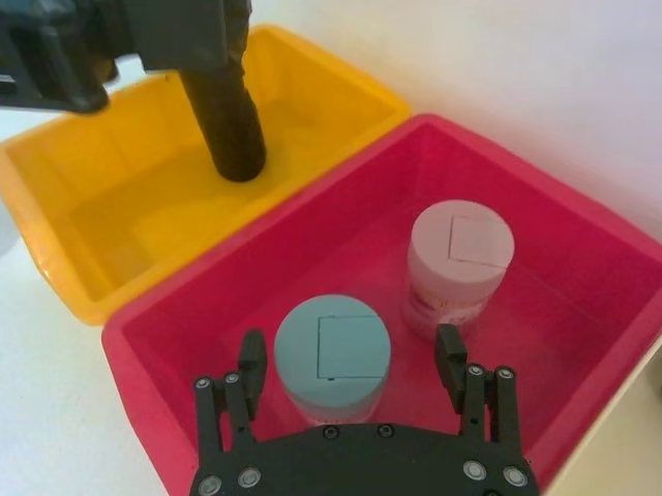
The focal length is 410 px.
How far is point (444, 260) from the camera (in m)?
0.20
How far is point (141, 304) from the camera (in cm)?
20.3
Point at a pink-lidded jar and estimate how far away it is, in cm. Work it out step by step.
Position in the image: (462, 243)
Opposite edges: (408, 263), (502, 279)
Apparent size = sqrt((502 - 408)^2 + (279 - 263)^2) = 95 px
Real size ≈ 4.5 cm
Distance = focal length * real size / apparent size = 410 * 4.5 / 95 = 19.4 cm
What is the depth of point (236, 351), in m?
0.26
